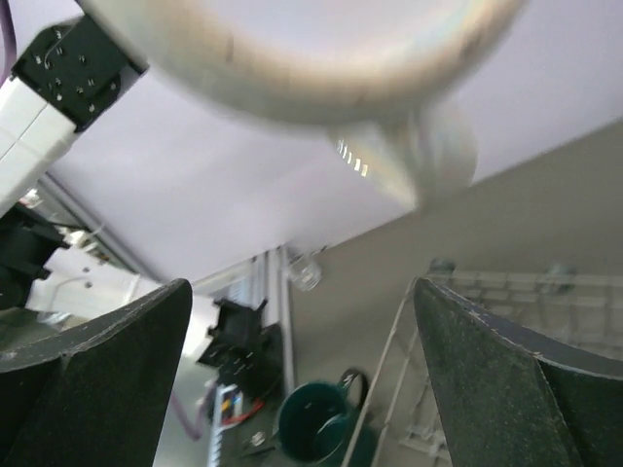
What is the distance between the camera and the surface at [89, 135]?
25.0 inches

closer one? the surface at [342, 185] / the surface at [295, 418]
the surface at [295, 418]

Distance between the surface at [54, 281] and the surface at [89, 135] please
13.8 inches

Kindly provide the distance between the surface at [295, 418] and the surface at [203, 368].
10.4 inches

If I drew a straight line from the surface at [548, 225] to the surface at [259, 227], how long would it be?
19.7 inches

How far is the surface at [259, 227] from where the picture was taken?
30.4 inches

Which has the lower depth value, the surface at [203, 368] or the surface at [548, 225]?
the surface at [548, 225]

